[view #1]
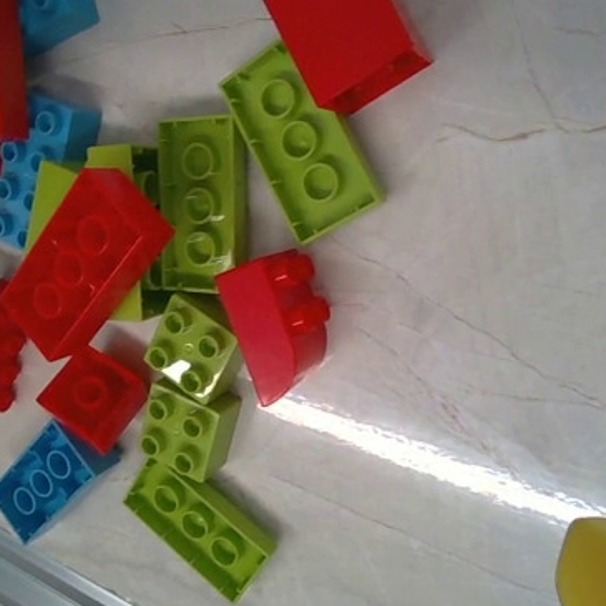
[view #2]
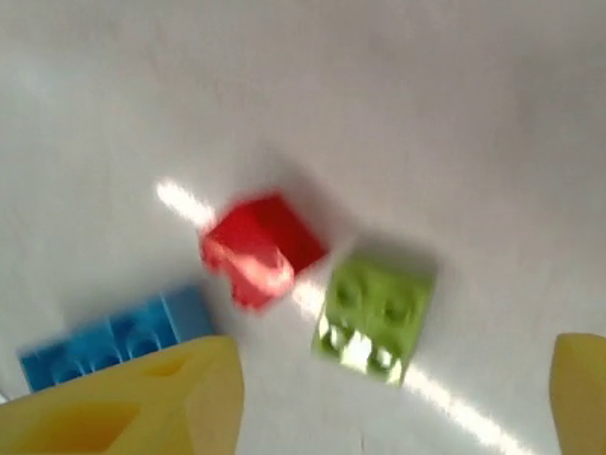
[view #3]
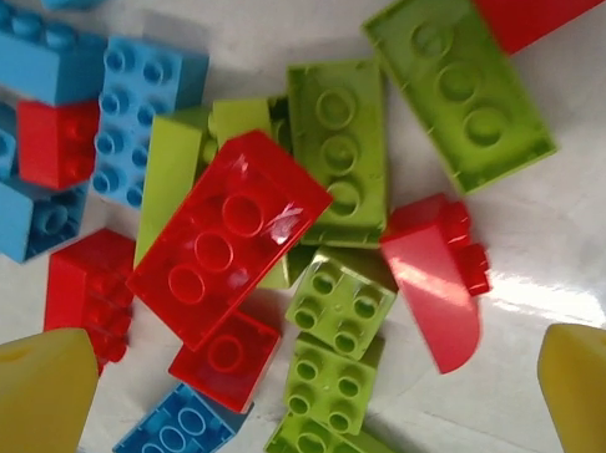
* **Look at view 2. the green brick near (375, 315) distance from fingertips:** 9.7 centimetres
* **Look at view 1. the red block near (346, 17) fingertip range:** 15.4 centimetres
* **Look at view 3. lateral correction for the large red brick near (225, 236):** 2.5 centimetres left
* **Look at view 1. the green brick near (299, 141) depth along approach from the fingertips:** 15.6 centimetres
